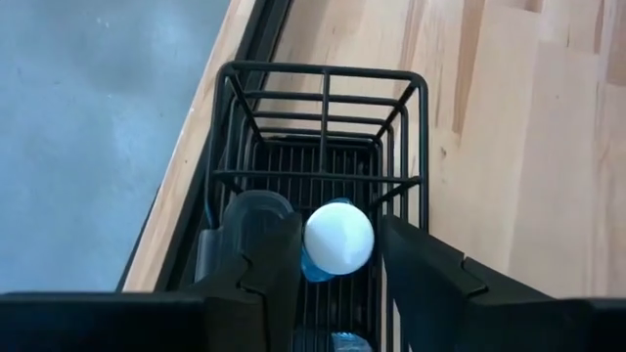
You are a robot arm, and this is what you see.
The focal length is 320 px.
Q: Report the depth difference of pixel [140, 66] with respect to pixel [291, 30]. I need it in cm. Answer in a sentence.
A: Taking pixel [291, 30] as the reference, pixel [140, 66] is farther away by 91.4 cm.
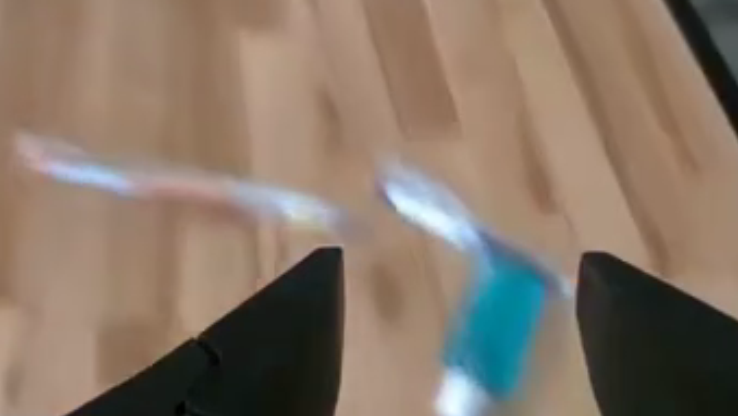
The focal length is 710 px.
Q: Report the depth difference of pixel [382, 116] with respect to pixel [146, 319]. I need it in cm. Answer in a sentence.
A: Taking pixel [146, 319] as the reference, pixel [382, 116] is farther away by 7.0 cm.
